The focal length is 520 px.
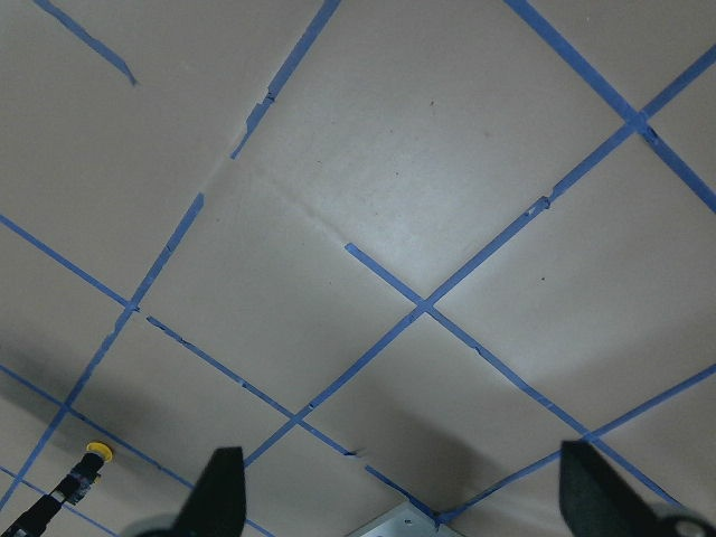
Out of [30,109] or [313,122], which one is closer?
[313,122]

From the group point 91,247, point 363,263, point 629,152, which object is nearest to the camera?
point 629,152

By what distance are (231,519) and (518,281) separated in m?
0.412

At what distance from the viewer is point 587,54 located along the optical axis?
38.8cm

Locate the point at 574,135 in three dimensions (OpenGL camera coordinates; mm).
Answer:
(173, 107, -420)

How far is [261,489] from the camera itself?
29.08 inches

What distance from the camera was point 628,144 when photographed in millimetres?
416

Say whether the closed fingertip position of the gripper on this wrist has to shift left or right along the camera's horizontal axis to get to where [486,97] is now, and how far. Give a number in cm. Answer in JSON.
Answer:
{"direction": "right", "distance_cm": 8.9}

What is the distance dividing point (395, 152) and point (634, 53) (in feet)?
0.638

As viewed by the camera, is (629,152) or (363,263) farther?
(363,263)

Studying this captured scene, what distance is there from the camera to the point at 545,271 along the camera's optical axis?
0.486m

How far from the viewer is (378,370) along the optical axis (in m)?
0.586

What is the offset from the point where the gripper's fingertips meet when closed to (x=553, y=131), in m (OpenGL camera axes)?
(0.144, 0.169, -0.260)

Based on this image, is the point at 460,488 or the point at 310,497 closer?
the point at 460,488

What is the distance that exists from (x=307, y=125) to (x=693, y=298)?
0.382 m

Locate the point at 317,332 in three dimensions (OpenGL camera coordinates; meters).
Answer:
(-0.047, -0.071, -0.572)

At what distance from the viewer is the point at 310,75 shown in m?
0.432

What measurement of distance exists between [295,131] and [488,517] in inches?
21.63

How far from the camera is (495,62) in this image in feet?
1.317

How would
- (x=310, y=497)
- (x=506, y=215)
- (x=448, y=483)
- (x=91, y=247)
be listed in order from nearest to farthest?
(x=506, y=215) → (x=91, y=247) → (x=448, y=483) → (x=310, y=497)

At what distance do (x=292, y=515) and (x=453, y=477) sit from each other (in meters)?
0.258

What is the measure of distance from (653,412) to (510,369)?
157mm

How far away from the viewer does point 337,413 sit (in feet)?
2.075

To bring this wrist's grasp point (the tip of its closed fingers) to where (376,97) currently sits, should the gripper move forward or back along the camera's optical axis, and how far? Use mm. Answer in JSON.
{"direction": "forward", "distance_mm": 271}

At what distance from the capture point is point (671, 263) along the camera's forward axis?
0.460 m

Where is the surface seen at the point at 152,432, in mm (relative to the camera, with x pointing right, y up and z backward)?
(-285, -225, -714)

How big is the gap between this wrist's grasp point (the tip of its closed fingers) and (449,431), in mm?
483
